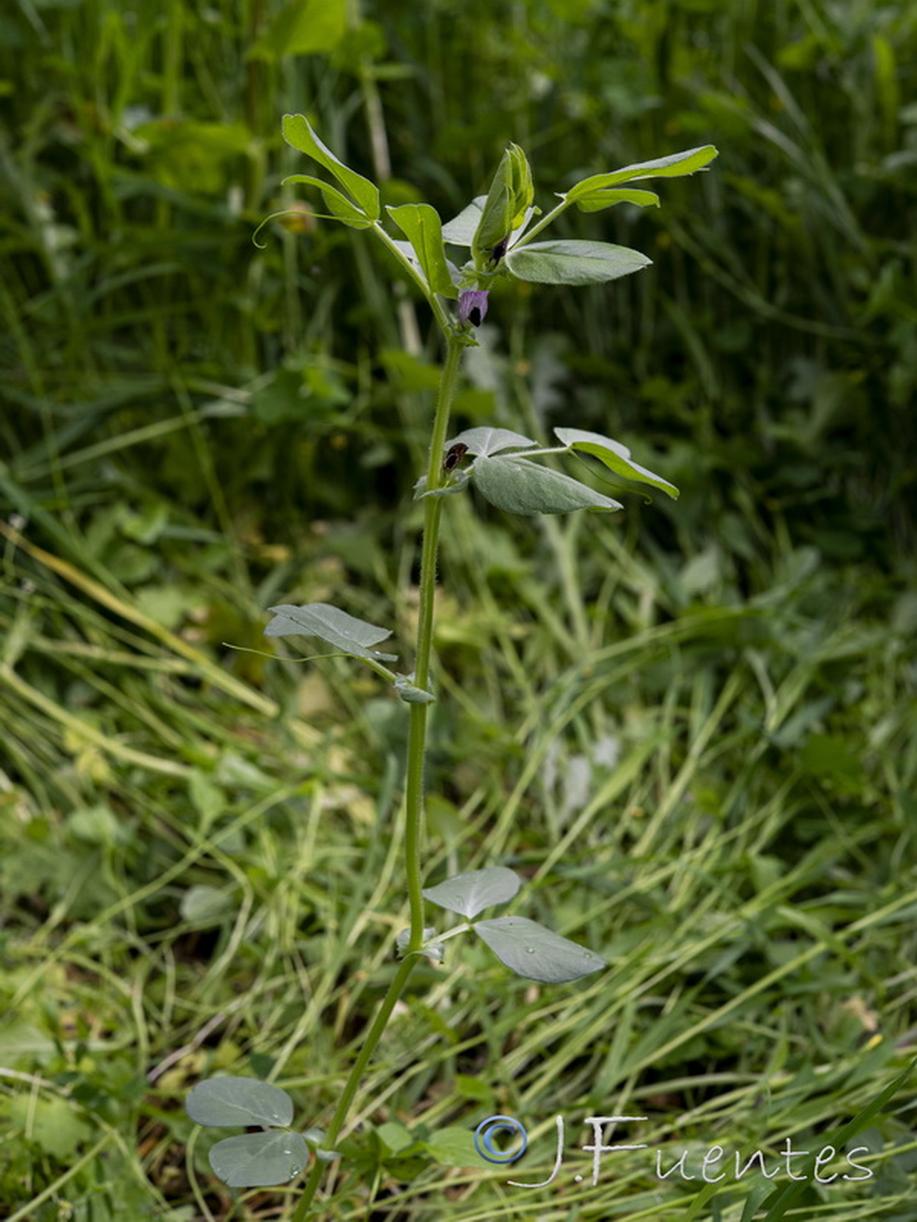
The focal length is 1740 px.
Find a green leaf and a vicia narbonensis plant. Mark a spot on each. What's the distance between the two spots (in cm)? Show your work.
Green leaf: at (647, 171), depth ≈ 54.8 cm
Vicia narbonensis plant: at (447, 474), depth ≈ 59.7 cm
Difference across the image ≈ 11.2 cm
Depth difference = 59.7 - 54.8 = 4.9 cm
Distance = sqrt(difference across the image^2 + depth difference^2) = sqrt(11.2^2 + 4.9^2) = 12.2 cm
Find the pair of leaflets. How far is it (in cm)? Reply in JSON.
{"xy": [514, 931], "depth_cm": 60.4}
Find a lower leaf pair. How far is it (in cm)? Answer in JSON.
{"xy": [252, 1147], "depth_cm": 61.1}
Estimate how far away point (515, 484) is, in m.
0.56
